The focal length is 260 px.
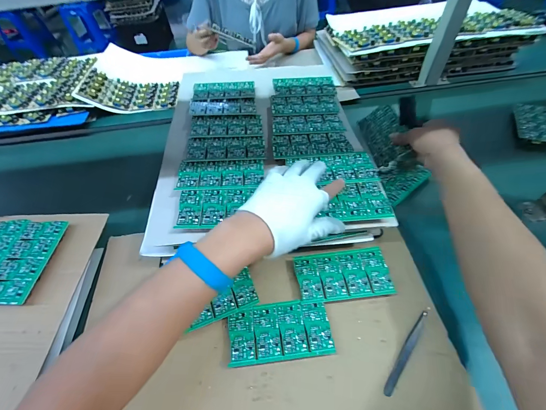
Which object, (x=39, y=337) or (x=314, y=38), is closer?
(x=39, y=337)

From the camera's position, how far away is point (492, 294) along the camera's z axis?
0.960 feet

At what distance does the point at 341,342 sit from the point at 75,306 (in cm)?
39.5

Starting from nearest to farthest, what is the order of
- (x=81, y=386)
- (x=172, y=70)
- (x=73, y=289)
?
(x=81, y=386), (x=73, y=289), (x=172, y=70)

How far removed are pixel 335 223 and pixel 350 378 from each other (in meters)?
0.195

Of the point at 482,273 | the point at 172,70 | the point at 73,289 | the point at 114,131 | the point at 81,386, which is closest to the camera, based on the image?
the point at 81,386

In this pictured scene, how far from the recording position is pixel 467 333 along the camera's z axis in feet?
1.184

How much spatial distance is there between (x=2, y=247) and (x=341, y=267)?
0.538m

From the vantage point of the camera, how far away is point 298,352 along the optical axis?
34.0 centimetres

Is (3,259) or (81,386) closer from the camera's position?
(81,386)

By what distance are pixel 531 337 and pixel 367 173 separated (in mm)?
256

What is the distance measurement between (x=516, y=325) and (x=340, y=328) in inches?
7.41

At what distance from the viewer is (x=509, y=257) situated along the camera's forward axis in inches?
11.20

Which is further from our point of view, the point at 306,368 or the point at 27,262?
the point at 27,262

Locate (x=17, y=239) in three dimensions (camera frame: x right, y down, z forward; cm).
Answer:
(-41.6, 5.7, 42.3)

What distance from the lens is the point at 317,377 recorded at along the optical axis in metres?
0.337

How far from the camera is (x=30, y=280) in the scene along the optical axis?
1.253 feet

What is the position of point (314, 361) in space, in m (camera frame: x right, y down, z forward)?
(0.055, 0.206, 0.348)

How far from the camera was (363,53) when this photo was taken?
2.269ft

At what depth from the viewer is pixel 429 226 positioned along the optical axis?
45.6 centimetres

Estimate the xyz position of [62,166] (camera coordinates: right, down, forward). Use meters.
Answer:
(-0.625, -0.114, 0.774)

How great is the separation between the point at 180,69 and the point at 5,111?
513 millimetres

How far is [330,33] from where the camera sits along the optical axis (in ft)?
2.739
